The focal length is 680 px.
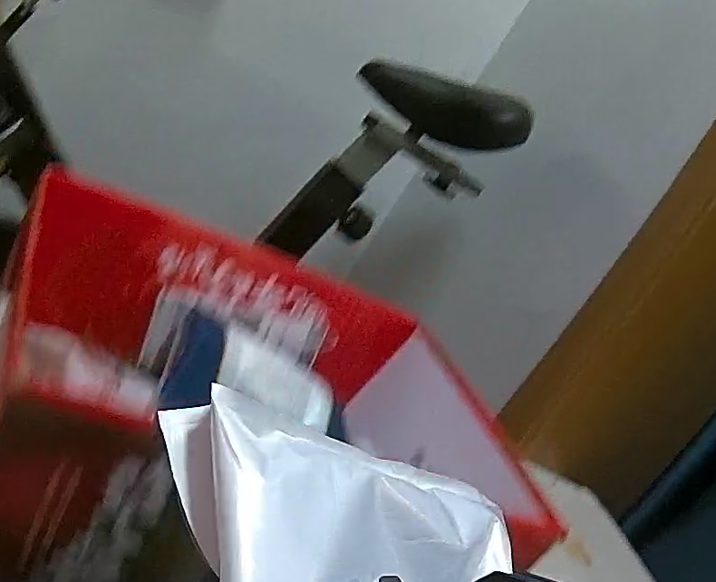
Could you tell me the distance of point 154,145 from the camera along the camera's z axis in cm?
107.7

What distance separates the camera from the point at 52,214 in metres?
0.387

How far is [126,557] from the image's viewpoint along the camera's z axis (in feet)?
0.821

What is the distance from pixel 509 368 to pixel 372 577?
77.2cm

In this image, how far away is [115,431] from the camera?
220 mm

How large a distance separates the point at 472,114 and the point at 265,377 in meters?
0.542

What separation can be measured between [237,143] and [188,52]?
18.3 centimetres

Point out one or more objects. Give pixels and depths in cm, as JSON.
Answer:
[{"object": "packet", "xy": [339, 536], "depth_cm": 13.1}]

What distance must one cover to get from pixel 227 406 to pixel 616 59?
0.967m

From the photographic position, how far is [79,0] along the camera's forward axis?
929 millimetres

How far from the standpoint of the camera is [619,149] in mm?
861

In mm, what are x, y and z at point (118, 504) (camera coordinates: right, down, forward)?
(-91, 79, 235)

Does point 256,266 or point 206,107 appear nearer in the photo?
point 256,266

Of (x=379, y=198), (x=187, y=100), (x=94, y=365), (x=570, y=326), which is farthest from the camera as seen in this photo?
(x=379, y=198)

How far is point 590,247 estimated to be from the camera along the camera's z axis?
0.842m

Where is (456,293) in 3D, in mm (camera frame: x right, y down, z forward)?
(151, 1, 1039)

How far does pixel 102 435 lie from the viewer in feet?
0.720

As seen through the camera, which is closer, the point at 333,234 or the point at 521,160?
the point at 521,160
